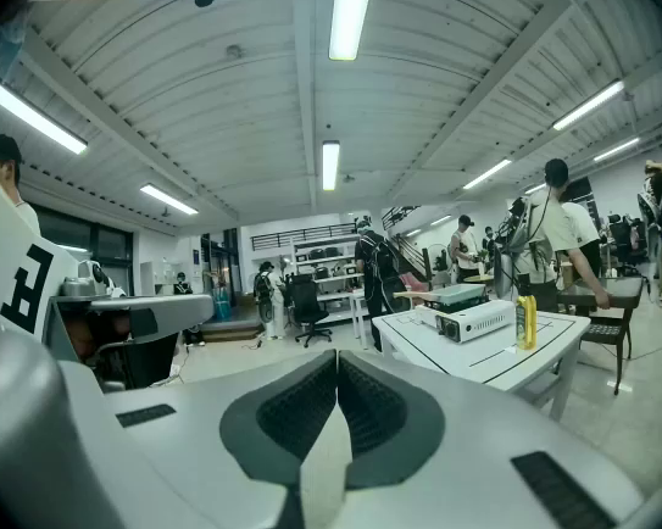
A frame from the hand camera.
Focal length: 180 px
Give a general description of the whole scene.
A wide-angle view shows a large indoor workspace with a ribbed ceiling and long strip lights. Several people stand around the room, some wearing backpack-like gear, among tables, chairs and shelves. Part of a light grey device with dark gripping pads fills the foreground.

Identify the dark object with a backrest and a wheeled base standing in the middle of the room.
It is a black office chair.

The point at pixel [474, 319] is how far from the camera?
0.5 m.

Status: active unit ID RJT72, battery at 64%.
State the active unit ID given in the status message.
The active unit ID is RJT72.

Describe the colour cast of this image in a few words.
A cool, greenish tint.

